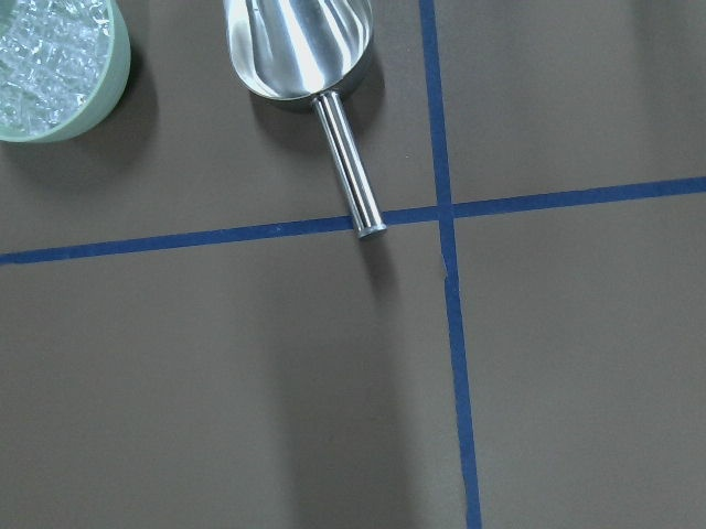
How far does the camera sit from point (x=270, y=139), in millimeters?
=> I'd say 367 millimeters.
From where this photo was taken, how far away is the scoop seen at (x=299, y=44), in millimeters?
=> Approximately 338 millimeters.
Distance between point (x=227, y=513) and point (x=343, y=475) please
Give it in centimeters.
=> 9.1 centimeters
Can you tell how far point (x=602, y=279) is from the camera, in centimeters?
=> About 33.2 centimeters.
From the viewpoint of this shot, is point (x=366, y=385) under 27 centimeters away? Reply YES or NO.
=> NO.
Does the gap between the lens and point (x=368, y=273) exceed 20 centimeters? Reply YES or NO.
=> YES.
